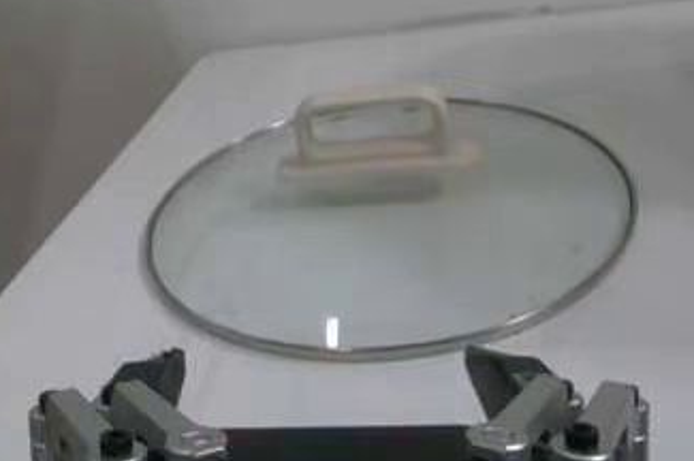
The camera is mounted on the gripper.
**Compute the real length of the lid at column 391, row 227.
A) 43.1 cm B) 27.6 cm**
B

